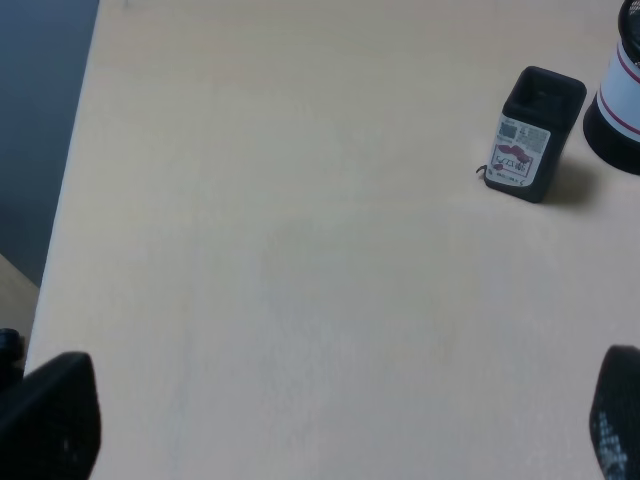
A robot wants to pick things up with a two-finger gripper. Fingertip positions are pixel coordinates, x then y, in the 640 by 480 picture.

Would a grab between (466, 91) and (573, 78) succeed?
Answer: No

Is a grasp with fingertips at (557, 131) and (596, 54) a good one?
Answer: No

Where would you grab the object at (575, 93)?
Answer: [[488, 112], [587, 146]]

